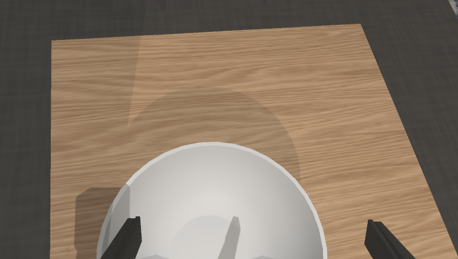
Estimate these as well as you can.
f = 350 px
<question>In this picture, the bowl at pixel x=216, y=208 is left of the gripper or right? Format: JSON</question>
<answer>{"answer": "left"}</answer>
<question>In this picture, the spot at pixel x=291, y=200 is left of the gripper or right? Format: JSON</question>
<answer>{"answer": "right"}</answer>
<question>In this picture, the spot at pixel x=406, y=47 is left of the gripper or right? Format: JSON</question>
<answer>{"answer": "right"}</answer>
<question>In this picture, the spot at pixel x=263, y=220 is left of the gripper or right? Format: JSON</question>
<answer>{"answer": "right"}</answer>
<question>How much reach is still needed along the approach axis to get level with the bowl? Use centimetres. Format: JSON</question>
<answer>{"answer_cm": 14.4}</answer>
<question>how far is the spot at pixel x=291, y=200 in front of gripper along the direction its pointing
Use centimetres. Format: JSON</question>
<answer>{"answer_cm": 12.4}</answer>
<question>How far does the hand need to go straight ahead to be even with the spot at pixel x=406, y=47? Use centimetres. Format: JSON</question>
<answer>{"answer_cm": 30.1}</answer>
